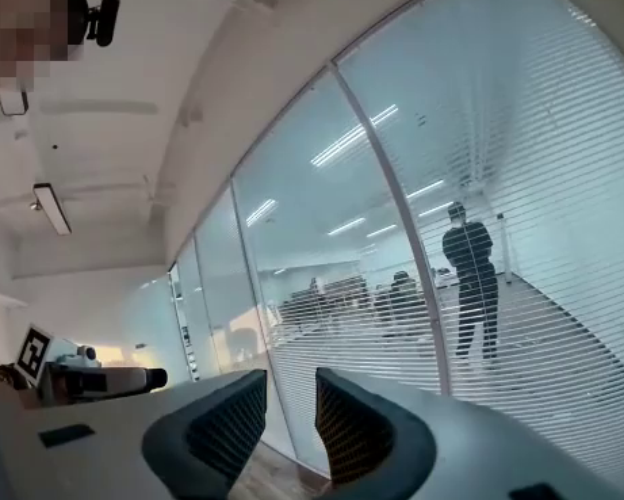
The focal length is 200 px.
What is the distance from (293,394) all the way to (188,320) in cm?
242.2

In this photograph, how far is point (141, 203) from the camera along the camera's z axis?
2897 mm

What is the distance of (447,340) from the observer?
2.073 ft

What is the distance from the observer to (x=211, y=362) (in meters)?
2.211

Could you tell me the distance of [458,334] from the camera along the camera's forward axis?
0.611m

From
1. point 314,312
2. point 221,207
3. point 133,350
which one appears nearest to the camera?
point 314,312

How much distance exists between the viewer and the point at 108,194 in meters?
2.308

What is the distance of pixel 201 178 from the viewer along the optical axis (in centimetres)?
208.1

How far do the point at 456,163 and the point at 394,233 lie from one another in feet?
1.105

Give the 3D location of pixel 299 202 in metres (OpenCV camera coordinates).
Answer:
(-0.064, -0.258, 1.101)

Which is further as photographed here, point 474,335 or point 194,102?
point 194,102

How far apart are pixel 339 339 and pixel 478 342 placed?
601mm

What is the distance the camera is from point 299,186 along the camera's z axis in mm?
1096

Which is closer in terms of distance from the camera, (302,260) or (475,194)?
(475,194)

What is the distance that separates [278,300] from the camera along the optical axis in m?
1.246

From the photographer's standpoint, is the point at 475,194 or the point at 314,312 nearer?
the point at 475,194

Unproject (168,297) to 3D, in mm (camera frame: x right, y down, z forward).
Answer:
(-2847, 905, 3422)

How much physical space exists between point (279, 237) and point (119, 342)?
12.620 feet

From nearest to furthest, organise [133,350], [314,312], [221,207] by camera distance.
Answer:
1. [314,312]
2. [221,207]
3. [133,350]

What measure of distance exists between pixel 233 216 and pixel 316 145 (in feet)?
3.010

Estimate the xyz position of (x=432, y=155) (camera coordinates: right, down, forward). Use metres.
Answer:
(0.435, -0.345, 0.665)

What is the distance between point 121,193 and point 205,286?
2.270 meters

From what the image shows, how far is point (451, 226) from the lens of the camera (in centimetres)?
64.2
